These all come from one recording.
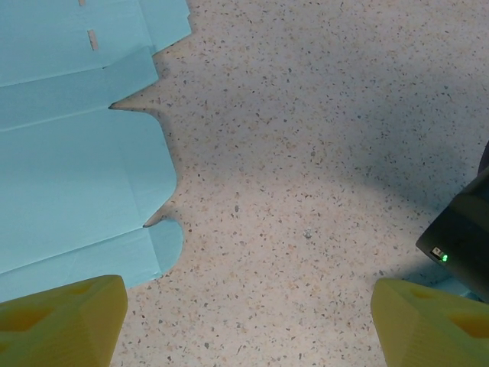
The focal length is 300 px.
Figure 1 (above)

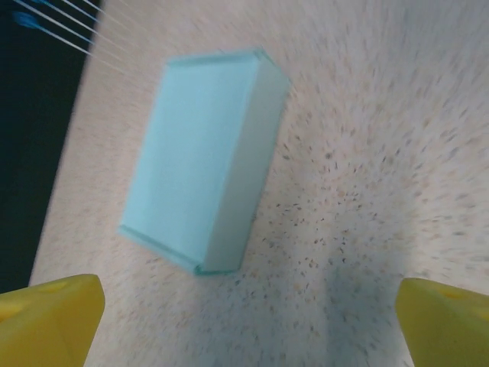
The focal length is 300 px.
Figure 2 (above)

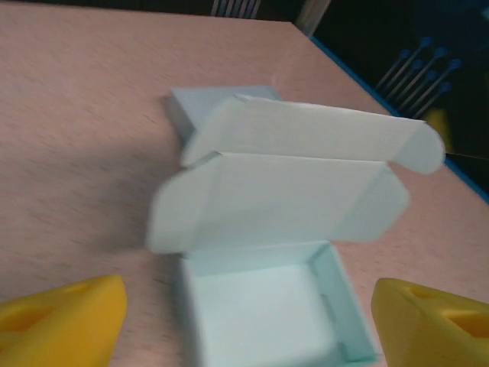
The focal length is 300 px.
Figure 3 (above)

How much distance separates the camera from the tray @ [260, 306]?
I'd estimate 27.2cm.
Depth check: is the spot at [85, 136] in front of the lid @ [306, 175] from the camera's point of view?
No.
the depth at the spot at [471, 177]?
Roughly 59.2cm.
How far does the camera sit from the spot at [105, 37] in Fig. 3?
Depth: 44.0cm.
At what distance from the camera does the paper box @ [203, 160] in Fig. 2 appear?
Maybe 20.6cm.
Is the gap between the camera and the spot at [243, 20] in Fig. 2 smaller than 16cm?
No.
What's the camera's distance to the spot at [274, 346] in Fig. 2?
About 19.2cm.
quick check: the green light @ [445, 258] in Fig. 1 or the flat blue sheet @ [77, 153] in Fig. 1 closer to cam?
It's the green light.
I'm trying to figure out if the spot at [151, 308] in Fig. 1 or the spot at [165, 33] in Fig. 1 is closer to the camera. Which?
The spot at [151, 308] in Fig. 1, it seems.
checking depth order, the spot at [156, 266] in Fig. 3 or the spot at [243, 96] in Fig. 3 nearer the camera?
The spot at [243, 96] in Fig. 3 is closer.
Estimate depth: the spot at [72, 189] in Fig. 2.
Estimated at 40.4cm.
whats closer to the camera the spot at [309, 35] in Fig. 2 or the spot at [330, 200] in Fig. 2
It looks like the spot at [330, 200] in Fig. 2 is nearer.
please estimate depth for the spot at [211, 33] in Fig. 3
It's roughly 56.3cm from the lens.
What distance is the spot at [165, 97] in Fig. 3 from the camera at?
Its depth is about 40.6cm.
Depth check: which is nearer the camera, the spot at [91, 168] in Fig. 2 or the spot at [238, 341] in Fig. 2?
The spot at [238, 341] in Fig. 2 is closer.
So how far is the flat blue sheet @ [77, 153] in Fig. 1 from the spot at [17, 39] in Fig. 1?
I get 11.0cm.
